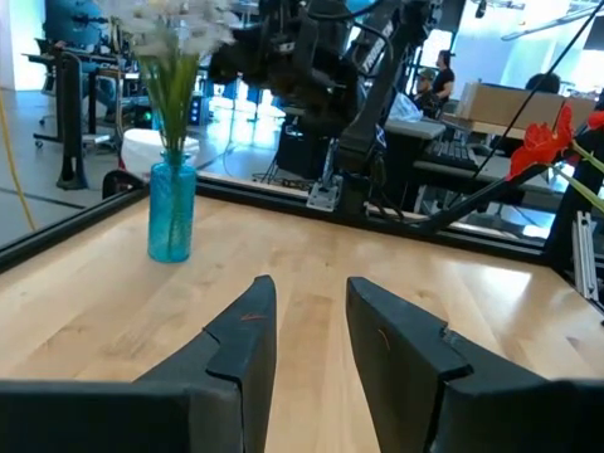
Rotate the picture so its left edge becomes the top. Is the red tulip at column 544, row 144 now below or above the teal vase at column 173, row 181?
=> Below
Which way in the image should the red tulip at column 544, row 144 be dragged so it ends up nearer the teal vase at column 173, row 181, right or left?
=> Left
